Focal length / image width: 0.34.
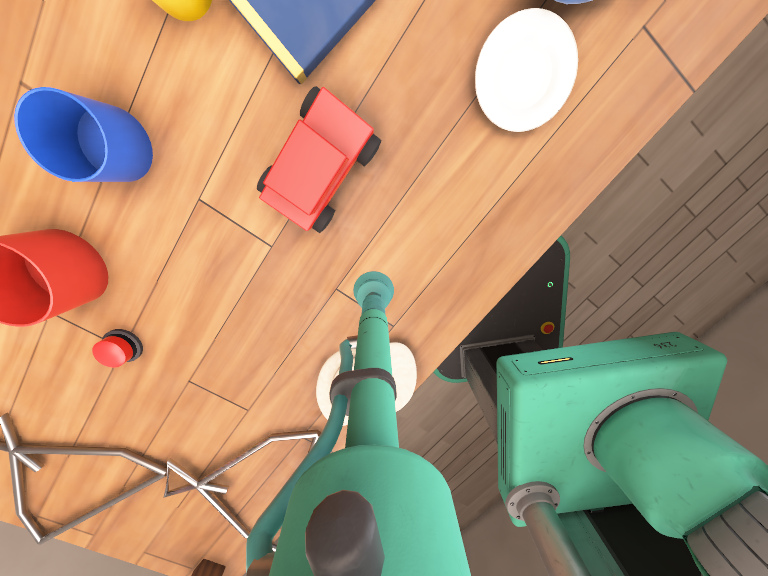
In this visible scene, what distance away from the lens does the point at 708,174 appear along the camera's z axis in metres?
1.10

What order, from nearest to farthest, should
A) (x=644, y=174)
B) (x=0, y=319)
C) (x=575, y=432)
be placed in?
(x=0, y=319) < (x=575, y=432) < (x=644, y=174)

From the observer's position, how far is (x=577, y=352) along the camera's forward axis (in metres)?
0.45

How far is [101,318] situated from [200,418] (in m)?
0.21

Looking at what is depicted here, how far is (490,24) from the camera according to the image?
30.0cm

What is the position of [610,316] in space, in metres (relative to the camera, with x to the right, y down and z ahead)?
(1.032, 0.130, 1.301)

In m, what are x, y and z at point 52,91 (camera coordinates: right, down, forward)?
(-0.302, -0.179, 0.260)

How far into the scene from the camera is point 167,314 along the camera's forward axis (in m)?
0.40

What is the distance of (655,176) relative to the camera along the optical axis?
1.10 m

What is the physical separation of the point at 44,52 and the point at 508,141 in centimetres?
50.6

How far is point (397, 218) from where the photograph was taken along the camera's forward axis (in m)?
0.36

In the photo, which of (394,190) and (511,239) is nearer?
(394,190)

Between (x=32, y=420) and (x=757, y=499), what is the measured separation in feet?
3.16

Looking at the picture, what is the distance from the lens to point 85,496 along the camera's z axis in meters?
0.52

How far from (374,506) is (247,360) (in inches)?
16.93

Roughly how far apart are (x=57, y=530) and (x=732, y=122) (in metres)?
2.21

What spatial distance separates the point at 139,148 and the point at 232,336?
25.0cm

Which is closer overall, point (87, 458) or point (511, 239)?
point (511, 239)

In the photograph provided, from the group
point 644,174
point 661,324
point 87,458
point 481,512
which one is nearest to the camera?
point 87,458

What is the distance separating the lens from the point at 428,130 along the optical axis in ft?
1.09

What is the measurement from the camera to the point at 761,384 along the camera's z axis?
111.0 centimetres

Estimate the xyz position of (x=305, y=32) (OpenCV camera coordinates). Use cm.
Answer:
(-7.7, -25.0, 28.0)

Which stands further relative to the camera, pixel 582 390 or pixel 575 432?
pixel 575 432
